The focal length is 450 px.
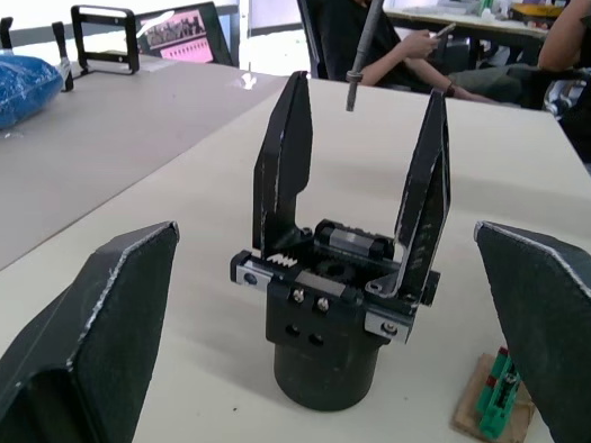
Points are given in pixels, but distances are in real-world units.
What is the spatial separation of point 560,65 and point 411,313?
1.135 meters

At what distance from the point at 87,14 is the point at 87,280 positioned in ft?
2.450

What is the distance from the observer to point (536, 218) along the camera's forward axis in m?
0.365

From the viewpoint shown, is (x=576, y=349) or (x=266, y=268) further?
(x=266, y=268)

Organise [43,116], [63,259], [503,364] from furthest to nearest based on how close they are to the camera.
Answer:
[43,116] > [63,259] > [503,364]

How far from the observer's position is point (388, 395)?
8.15 inches

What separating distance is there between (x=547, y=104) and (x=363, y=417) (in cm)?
118.4

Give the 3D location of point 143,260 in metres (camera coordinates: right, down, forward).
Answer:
(-0.028, 0.007, 0.082)

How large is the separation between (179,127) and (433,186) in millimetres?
410

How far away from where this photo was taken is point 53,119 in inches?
19.96

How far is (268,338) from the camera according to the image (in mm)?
181

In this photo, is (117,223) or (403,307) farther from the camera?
(117,223)

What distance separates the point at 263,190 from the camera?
17.3 centimetres

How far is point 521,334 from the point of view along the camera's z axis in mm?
85

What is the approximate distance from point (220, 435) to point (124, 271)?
0.136 metres

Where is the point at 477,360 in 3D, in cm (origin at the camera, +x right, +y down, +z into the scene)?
(9.3, 7.1, 22.8)

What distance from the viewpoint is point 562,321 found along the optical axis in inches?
2.86

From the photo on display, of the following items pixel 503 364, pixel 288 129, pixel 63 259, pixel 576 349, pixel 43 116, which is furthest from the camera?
pixel 43 116

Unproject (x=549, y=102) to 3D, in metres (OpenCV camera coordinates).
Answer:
(0.653, -0.305, 1.126)

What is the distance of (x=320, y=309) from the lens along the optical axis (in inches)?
6.58

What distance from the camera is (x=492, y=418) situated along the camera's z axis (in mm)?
188

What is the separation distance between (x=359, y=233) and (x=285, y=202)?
0.137 ft

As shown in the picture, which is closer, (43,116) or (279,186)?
(279,186)
